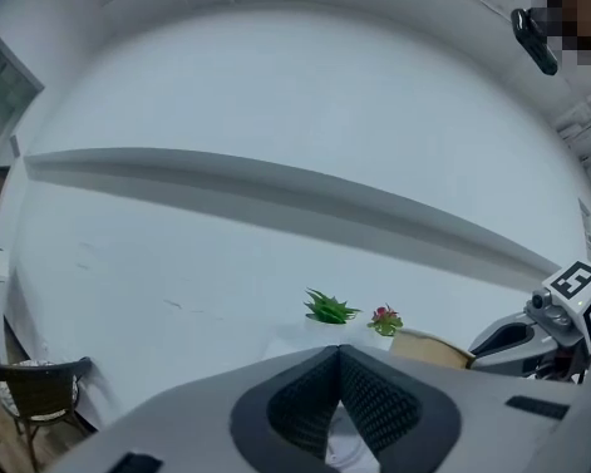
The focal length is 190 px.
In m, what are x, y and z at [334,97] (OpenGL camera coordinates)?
(0.120, 0.520, -0.616)

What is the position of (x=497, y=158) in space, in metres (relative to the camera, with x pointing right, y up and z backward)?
(0.887, 0.396, -0.537)

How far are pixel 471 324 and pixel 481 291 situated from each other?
16.1 cm

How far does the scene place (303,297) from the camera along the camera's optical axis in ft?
2.025

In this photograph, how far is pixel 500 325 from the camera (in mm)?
138

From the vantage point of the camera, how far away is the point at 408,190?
514 mm

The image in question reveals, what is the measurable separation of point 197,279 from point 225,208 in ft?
0.880

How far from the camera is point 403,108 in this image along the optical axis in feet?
1.964

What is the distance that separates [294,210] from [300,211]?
23mm

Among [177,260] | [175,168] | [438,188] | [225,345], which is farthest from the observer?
[175,168]

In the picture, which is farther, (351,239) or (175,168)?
(175,168)

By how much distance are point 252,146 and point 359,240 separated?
472 mm

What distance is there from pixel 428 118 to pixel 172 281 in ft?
3.827

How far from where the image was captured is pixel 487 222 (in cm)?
47.6

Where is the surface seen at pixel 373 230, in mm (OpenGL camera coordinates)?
(284, 27, -656)

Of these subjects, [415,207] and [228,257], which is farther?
[228,257]

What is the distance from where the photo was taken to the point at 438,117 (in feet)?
1.929

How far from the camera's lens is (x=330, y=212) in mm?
679

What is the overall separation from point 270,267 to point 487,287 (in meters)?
0.966

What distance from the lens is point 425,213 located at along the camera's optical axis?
0.556 metres

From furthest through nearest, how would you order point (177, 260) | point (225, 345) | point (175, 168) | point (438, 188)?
point (175, 168) > point (177, 260) > point (225, 345) > point (438, 188)

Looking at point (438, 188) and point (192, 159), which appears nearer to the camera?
point (438, 188)

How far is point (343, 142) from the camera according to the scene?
1.846 ft
